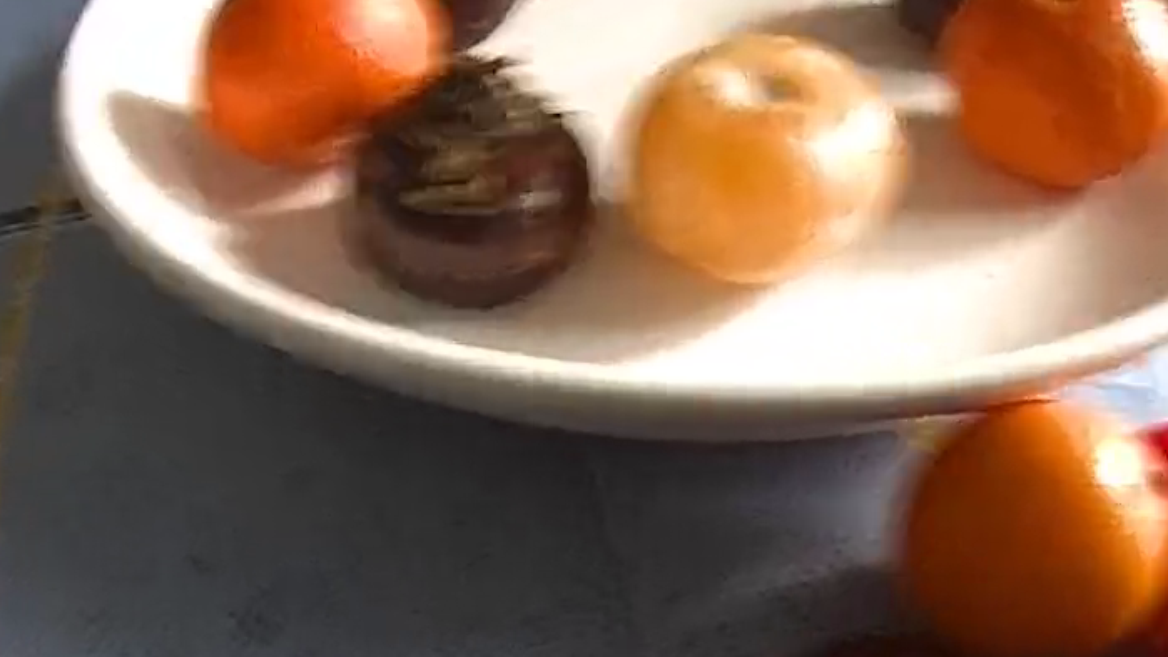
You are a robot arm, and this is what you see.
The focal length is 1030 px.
1. Work out how far the small dark fruit at (473, 183) is from the big orange at (1040, 560). Answer in cm. Round it.
Estimated: 9 cm.
2. Range to the big orange at (1040, 560) in cm? Round it.
Around 11 cm.
3. Range to the white plate at (993, 288) in cm? Round it.
About 17 cm.
4. How much jaw opening does the small dark fruit at (473, 183) require in cm? Round it.
Approximately 4 cm.
5. Report the depth value at the small dark fruit at (473, 183). Answer in cm. Round it.
Roughly 14 cm.
